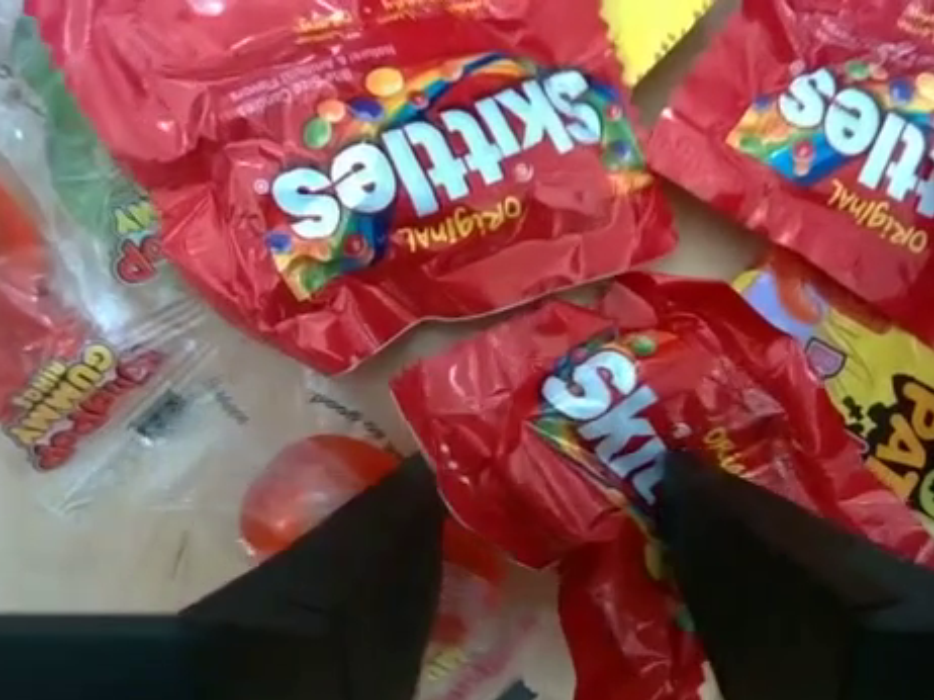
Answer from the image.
Question: To guard the red candy packet at (379,150) against a sideways collision with the yellow packet at (932,421), on which side of the red candy packet at (379,150) should a bumper go, right or left?
Answer: Right.

Question: Does nudging the yellow packet at (932,421) toward the right edge of the picture mean closing in on the red candy packet at (379,150) sideways?
Answer: No.

Question: Treating the image as a 2D array with row 0 at the bottom, is the yellow packet at (932,421) in a lower-numbered row than the red candy packet at (379,150)?
Answer: Yes.

